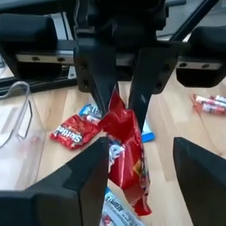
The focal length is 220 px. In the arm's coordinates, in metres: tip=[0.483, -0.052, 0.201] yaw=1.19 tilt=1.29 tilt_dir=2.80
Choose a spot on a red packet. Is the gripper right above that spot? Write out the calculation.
Red packet: at (74, 129)
Going straight down, the gripper lands at: (143, 154)
Offset right in the picture ≈ -0.125 m
Offset up in the picture ≈ 0.228 m
Picture right, in the arm's axes = (cos(yaw), sin(yaw)) = (cos(1.19), sin(1.19)) = (0.372, 0.928)
Picture up, in the arm's axes = (-sin(yaw), cos(yaw)) = (-0.928, 0.372)
Move = offset right × picture right + offset up × picture up = -0.125 × (0.372, 0.928) + 0.228 × (-0.928, 0.372) = (-0.258, -0.031) m
Goal = tip + move = (0.483, -0.052) + (-0.258, -0.031) = (0.225, -0.083) m
Distance to move = √((-0.258)² + (-0.031)²) = 0.260 m
Lined up (within 0.02 m)? 0.260 ≥ 0.02, so no
